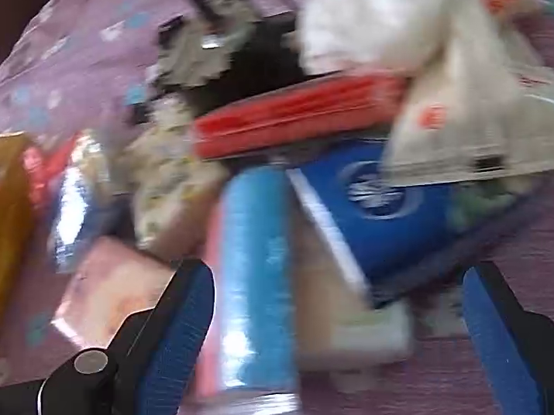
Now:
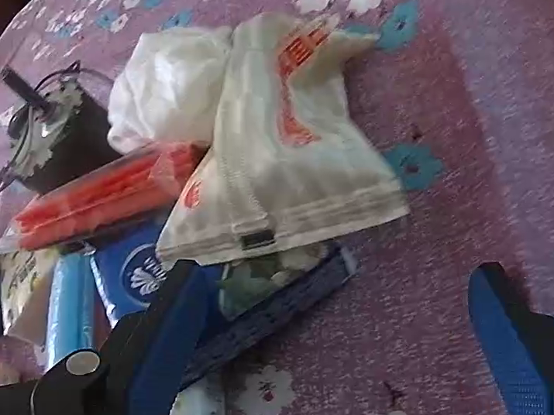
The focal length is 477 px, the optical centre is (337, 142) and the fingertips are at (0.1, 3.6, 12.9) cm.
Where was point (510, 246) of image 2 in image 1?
out of view
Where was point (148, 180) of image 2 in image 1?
[362, 100]
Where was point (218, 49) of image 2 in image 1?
out of view
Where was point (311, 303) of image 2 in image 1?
[513, 228]
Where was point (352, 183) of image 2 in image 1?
out of view
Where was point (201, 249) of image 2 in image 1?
[434, 168]
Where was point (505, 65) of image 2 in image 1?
out of view
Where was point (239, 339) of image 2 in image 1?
[454, 255]
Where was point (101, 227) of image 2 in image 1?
[301, 140]
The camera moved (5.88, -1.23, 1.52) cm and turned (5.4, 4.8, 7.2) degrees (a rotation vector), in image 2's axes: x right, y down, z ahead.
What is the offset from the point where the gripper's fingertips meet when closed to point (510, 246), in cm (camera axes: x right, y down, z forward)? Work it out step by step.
Match in image 1: out of view, so can't triangulate
Depth by eye ~ 13.1 cm
Right of the camera ~ 5.1 cm
Down from the camera ~ 3.1 cm
Offset = (right, down, depth) - fingertips = (5.1, 3.1, 13.1) - (0.1, 3.6, 12.9) = (5.0, -0.5, 0.2) cm
Between the fingers? maybe
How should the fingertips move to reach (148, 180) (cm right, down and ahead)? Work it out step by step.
Match in image 1: (362, 100)
Lens distortion: large, but it has little effect on this depth
Without the rotation = (362, 100) rotated by (-5.4, -4.8, -7.2) degrees = (319, 145)
Disparity in x = 319 - 148 = 171 px
Pixels from centre = 319 - 337 = -18 px
Depth = (focal length * move right - pixels from centre * move ahead) / disparity = (477 * 5.88 - (-18) * 1.52) / 171 = (2804.76 - (-27.36)) / 171 = 2832.12 / 171 = 16.6 cm
Right of the camera ~ -6.9 cm
Down from the camera ~ 1.4 cm
Offset = (right, down, depth) - fingertips = (-6.9, 1.4, 16.6) - (0.1, 3.6, 12.9) = (-7.0, -2.2, 3.7) cm
Between the fingers? no
